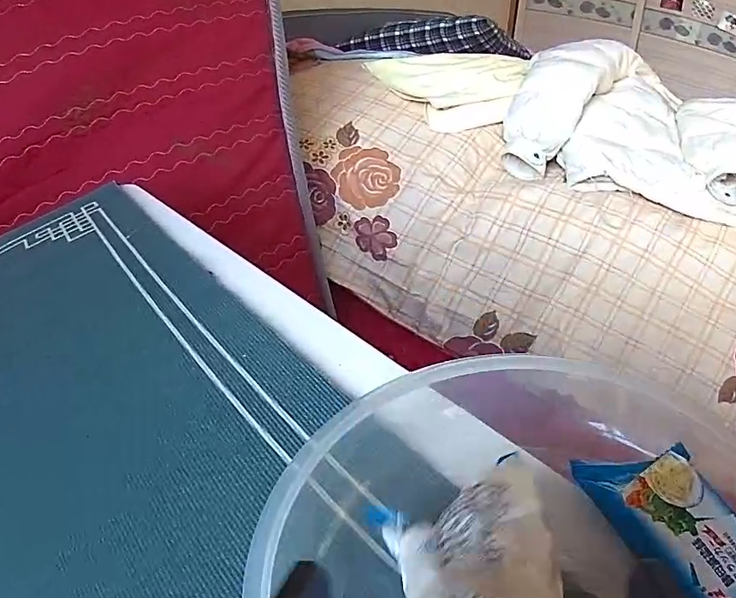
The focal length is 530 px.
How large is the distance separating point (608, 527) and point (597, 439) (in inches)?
2.01

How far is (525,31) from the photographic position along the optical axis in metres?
3.143

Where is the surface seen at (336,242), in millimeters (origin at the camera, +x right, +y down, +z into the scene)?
(-57, -102, 948)

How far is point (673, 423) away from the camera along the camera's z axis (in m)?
0.211

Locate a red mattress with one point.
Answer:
(34, 43)

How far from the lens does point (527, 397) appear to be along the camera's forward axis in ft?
0.761

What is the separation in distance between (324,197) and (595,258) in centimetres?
47.2

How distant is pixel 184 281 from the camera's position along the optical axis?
1.172 feet

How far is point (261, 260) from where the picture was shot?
786 mm

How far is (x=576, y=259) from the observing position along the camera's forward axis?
2.698 ft

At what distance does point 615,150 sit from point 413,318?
1.531 feet

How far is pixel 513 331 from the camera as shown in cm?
85.5

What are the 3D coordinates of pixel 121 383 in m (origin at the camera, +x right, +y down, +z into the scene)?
(-0.141, 0.039, 0.275)

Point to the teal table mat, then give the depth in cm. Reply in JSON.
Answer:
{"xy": [51, 385], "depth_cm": 27.7}

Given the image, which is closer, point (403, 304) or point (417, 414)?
point (417, 414)

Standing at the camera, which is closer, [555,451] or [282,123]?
[555,451]

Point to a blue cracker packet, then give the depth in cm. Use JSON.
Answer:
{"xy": [693, 539], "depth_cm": 16.2}

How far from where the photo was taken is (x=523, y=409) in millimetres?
233

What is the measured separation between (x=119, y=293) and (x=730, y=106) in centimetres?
107.8

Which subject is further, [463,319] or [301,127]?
[301,127]
